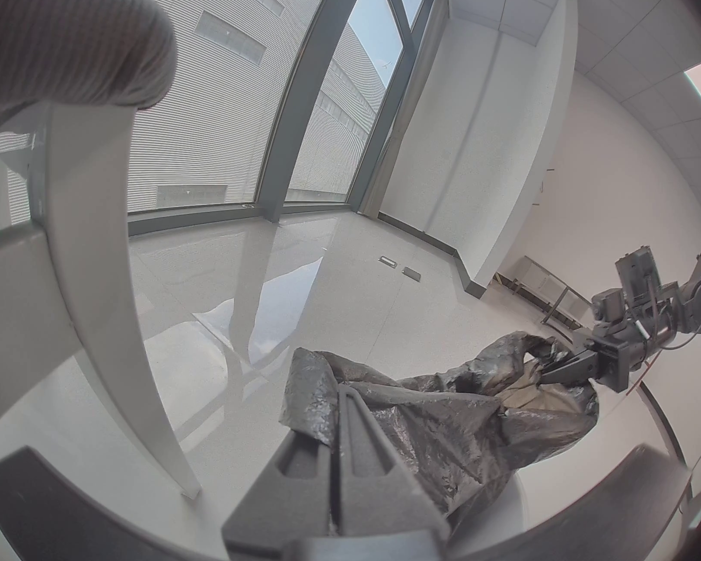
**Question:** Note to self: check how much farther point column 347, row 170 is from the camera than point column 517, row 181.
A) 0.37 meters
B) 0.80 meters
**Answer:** B) 0.80 meters

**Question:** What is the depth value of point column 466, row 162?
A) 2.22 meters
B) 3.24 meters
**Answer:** A) 2.22 meters

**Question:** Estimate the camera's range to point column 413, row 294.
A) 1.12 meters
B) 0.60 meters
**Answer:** A) 1.12 meters

